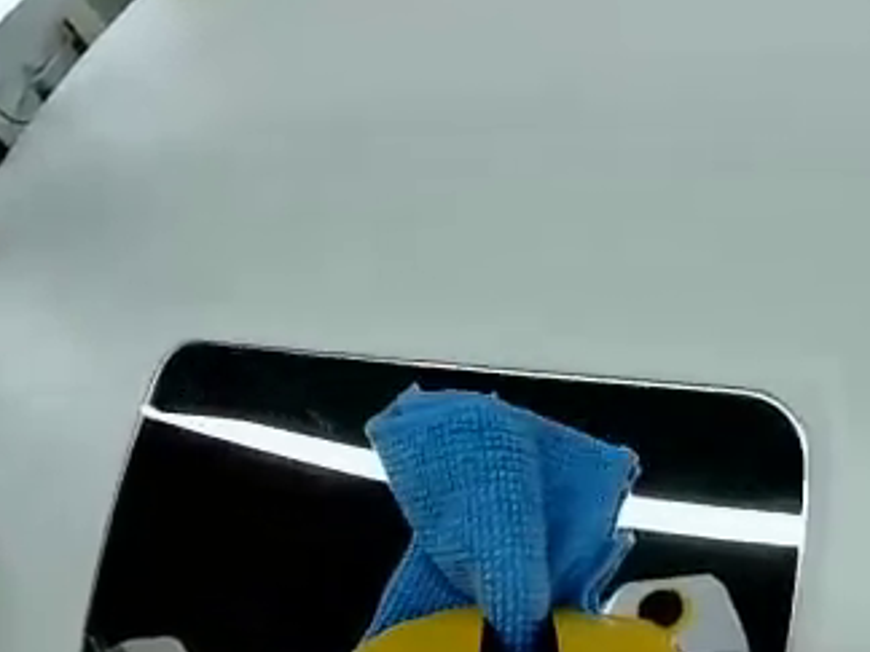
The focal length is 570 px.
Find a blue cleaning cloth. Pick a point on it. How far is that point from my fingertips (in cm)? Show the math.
Where the fingertips would meet: at (536, 589), depth: about 12.8 cm
Blue cleaning cloth: at (506, 492), depth: about 10.3 cm
Forward = object depth - fingertip depth = 10.3 - 12.8 = -2.5 cm
Right of the fingertips: about -0.8 cm
Down from the fingertips: about -3.0 cm
Distance = sqrt(forward^2 + right^2 + down^2) = sqrt((-2.5)^2 + (-0.8)^2 + (-3.0)^2) = 4.0 cm
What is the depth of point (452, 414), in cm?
11.2
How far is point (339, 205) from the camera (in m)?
0.221
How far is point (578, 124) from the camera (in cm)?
20.5
